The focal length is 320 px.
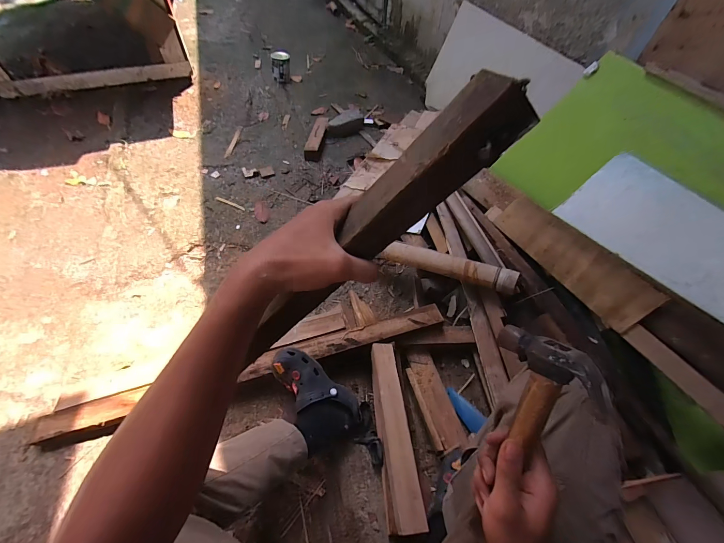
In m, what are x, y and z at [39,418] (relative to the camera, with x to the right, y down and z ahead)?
(-0.766, 0.348, 0.770)

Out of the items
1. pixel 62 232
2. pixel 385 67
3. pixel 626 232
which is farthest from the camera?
pixel 385 67

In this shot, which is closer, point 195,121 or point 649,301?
point 649,301

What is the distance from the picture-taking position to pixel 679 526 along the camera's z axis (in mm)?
656

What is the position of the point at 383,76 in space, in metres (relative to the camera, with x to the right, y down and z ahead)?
(0.133, -1.208, 2.008)

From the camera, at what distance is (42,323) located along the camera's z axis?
97.2 centimetres

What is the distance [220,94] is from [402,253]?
1622 mm

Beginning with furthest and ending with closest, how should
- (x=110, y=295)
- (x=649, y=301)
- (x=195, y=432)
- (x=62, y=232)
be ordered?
(x=62, y=232) → (x=110, y=295) → (x=649, y=301) → (x=195, y=432)

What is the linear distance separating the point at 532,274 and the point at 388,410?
1.759 ft

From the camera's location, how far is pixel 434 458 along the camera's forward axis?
792mm

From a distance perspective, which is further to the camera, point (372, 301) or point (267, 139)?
point (267, 139)

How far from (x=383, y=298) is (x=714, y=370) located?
76.3 centimetres

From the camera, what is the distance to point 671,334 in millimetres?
703

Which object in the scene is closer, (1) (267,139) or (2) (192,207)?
(2) (192,207)

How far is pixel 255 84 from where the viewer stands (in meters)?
1.922

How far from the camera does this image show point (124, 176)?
1.381 meters

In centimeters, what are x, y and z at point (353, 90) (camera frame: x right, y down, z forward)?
(-5.0, -105.3, 188.6)

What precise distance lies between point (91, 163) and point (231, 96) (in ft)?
2.675

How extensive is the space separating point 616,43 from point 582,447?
1225 mm

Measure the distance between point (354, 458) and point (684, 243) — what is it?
3.061ft

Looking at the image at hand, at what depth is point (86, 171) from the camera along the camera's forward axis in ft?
4.625

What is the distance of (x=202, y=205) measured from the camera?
51.29 inches

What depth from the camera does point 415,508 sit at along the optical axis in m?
0.638
